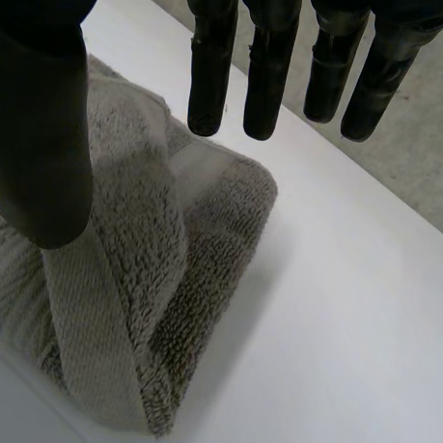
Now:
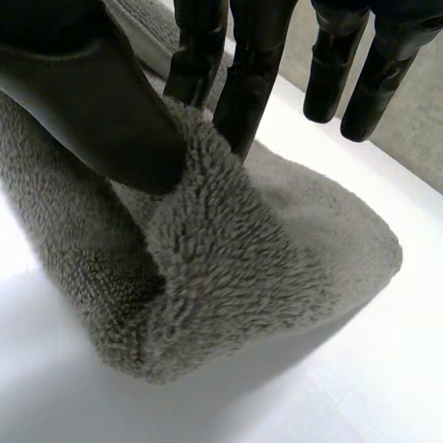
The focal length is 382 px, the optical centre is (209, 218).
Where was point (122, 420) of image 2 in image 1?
out of view
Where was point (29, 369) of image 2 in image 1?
out of view
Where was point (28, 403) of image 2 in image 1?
out of view
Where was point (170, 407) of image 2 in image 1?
out of view
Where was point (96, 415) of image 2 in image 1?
out of view
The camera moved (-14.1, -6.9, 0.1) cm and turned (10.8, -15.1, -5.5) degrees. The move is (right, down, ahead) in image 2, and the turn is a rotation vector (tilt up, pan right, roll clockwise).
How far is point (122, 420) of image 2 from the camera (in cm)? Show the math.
In image 1: out of view, so can't triangulate
Estimated depth ≈ 12.7 cm
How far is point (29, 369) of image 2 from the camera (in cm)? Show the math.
In image 1: out of view, so can't triangulate
Estimated depth ≈ 12.5 cm
